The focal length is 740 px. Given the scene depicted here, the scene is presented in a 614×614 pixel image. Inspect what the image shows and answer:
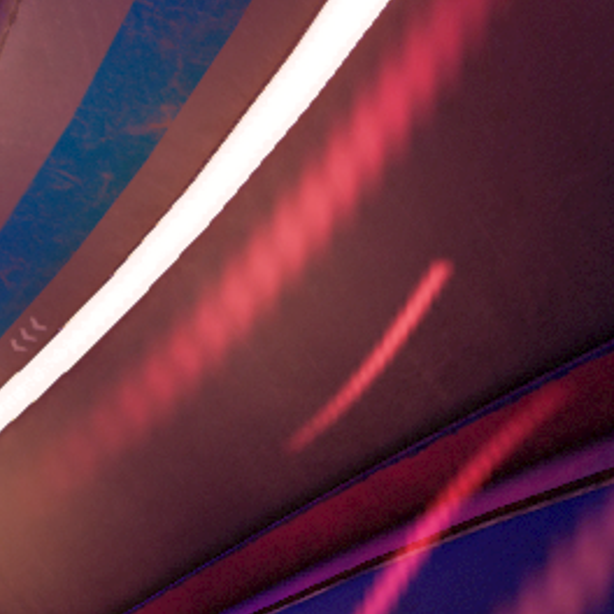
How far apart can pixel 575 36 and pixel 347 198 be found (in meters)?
5.17

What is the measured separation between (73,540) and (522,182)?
16922 mm

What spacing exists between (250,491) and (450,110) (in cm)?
1070

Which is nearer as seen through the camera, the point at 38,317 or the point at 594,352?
the point at 594,352

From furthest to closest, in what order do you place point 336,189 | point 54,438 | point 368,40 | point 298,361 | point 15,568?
point 15,568, point 54,438, point 298,361, point 336,189, point 368,40

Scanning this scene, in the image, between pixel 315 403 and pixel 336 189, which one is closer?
pixel 336 189

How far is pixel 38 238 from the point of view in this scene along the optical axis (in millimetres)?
18509

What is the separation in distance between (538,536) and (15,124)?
1225cm

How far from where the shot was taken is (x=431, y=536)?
12.7 metres

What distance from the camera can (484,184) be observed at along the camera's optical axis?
1228cm

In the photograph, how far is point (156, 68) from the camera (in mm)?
14911

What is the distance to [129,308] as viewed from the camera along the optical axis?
1968cm

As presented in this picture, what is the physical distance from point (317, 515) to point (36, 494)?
32.1ft

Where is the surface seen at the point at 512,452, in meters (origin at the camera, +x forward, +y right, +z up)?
(13.03, 3.78, -2.69)

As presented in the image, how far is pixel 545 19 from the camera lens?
10.7m

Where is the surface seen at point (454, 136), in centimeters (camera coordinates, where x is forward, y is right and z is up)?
(1238, 245, 267)

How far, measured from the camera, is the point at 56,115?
51.4 feet

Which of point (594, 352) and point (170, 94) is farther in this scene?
point (170, 94)

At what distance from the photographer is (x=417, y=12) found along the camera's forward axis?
1208 centimetres

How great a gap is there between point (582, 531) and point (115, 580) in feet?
54.6

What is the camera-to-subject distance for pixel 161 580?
68.5ft

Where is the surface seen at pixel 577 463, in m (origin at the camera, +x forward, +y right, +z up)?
(10.99, 4.25, -2.47)

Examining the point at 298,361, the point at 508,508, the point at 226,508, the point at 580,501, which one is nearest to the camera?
the point at 580,501
